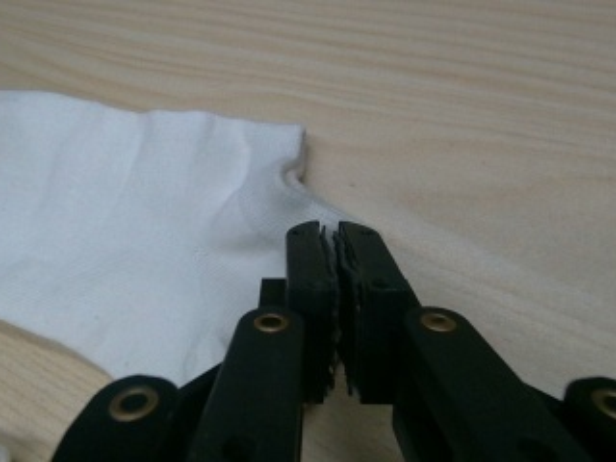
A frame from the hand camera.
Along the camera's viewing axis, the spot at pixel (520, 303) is 4.2 inches out.
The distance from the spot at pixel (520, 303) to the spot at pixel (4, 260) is 5.6 inches.
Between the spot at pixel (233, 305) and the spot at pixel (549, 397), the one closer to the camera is the spot at pixel (549, 397).
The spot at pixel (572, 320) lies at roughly 4.1 inches from the camera.
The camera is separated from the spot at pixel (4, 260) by 4.6 inches.
